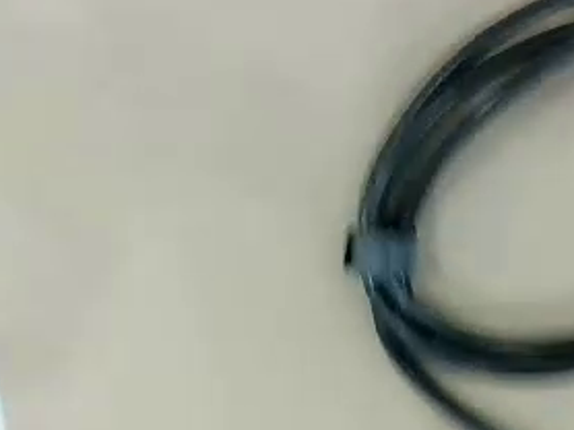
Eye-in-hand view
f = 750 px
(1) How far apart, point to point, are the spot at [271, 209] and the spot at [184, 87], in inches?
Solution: 1.9 inches.
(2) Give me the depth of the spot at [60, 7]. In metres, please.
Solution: 0.247 metres.
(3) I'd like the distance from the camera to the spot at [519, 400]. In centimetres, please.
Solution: 21.7 centimetres.
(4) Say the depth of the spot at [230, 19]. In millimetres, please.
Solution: 232 millimetres.
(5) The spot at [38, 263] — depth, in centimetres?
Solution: 25.6 centimetres.
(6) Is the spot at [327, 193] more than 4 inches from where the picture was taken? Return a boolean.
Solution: True
